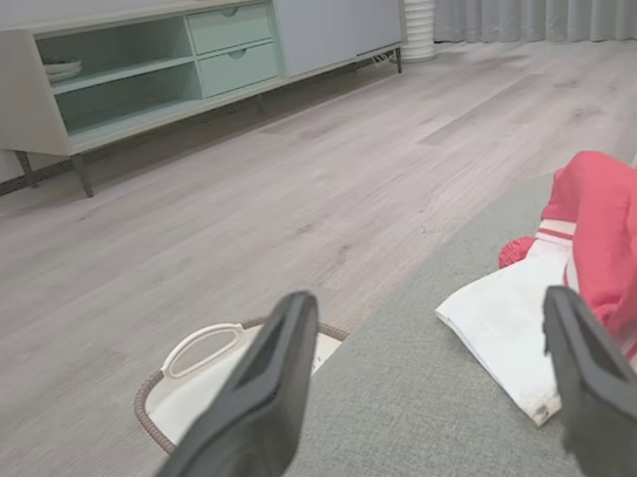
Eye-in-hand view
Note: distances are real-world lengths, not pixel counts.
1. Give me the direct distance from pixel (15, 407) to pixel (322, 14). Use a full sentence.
The vector from pixel (15, 407) to pixel (322, 14) has a length of 2.092 m.
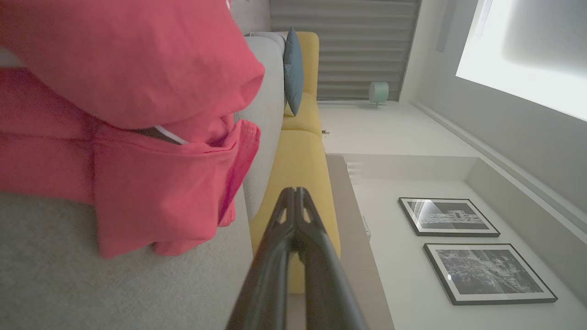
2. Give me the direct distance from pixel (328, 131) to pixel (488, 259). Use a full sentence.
The vector from pixel (328, 131) to pixel (488, 259) has a length of 1.765 m.
